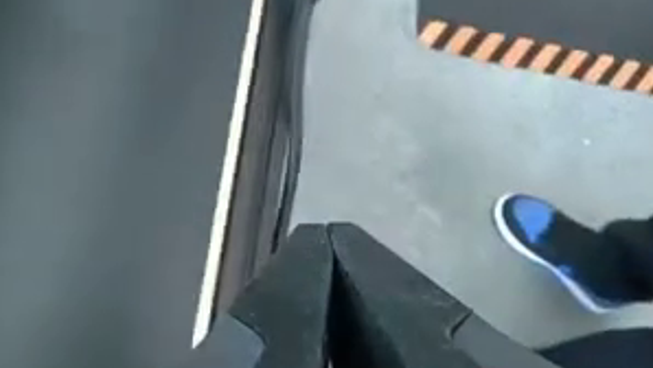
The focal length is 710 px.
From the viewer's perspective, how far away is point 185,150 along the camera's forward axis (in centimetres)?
32.7

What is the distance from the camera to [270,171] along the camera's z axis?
338mm

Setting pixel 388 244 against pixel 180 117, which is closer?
pixel 180 117

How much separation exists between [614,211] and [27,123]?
4.412 ft

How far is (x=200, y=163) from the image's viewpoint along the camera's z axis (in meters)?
0.328

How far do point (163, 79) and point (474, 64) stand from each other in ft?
3.866

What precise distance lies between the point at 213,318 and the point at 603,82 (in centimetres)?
140.0

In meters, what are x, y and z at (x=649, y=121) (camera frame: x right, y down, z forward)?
(0.677, -0.135, 1.545)

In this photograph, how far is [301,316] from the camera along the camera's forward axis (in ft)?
0.244

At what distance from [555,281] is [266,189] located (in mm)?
1143

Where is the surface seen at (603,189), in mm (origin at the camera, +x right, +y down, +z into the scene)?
(546, 8, 1459)

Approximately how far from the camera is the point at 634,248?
1179 millimetres

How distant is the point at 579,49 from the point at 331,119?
59.3cm

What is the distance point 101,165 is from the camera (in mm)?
313

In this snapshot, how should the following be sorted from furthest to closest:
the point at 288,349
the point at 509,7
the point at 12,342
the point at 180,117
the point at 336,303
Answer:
1. the point at 509,7
2. the point at 180,117
3. the point at 12,342
4. the point at 336,303
5. the point at 288,349

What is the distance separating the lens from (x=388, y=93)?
1.353 meters

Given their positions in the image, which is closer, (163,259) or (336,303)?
(336,303)

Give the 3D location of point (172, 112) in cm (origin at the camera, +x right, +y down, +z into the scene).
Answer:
(-7.3, -3.4, 32.9)

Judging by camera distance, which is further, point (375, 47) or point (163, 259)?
point (375, 47)

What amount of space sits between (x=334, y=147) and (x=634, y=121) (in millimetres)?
677

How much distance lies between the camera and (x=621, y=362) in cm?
109.4

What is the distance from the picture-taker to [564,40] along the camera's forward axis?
1517mm

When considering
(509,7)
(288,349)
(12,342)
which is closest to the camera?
(288,349)
